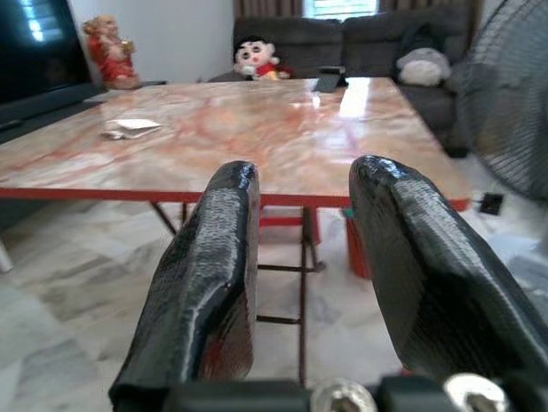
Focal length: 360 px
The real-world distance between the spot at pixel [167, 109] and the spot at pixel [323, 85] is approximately 425mm.
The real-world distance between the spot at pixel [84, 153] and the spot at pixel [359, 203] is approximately 674mm.
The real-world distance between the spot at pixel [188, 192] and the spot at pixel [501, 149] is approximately 441mm.
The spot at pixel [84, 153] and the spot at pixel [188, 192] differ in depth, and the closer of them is the spot at pixel [188, 192].
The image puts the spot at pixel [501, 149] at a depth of 511mm.
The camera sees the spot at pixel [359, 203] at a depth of 89mm.
